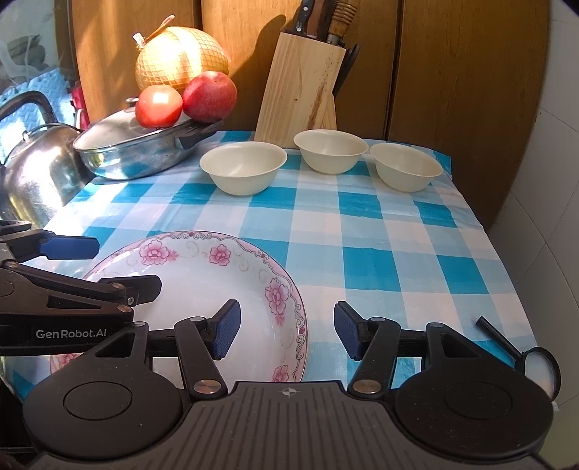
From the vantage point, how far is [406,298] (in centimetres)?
22.7

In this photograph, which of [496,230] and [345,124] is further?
[496,230]

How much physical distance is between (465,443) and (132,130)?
444 mm

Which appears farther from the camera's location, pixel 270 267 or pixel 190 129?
pixel 190 129

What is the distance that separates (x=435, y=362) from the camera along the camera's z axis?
61 millimetres

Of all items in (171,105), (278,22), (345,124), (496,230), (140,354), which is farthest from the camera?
(496,230)

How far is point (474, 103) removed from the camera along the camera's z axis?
40.0 centimetres

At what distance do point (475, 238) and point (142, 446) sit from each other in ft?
1.248

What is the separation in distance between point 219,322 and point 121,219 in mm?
292

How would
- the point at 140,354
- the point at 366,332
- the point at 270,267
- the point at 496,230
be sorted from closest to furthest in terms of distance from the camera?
1. the point at 140,354
2. the point at 366,332
3. the point at 270,267
4. the point at 496,230

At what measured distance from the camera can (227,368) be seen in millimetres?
164

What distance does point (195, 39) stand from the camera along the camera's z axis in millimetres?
314

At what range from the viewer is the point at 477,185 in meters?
0.528

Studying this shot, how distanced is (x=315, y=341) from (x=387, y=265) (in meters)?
0.112

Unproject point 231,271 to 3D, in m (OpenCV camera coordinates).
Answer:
(-0.044, 0.021, 0.206)

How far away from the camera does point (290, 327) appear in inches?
5.96

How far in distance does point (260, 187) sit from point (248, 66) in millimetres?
292

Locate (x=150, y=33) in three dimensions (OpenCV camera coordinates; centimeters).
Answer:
(-29.3, -45.0, 38.5)

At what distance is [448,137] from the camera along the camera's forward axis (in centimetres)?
46.7

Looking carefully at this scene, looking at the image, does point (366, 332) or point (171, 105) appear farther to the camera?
point (171, 105)

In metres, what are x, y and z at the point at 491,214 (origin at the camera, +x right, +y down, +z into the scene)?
(0.545, -0.080, 0.574)

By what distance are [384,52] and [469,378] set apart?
527mm

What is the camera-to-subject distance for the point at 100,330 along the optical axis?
78mm
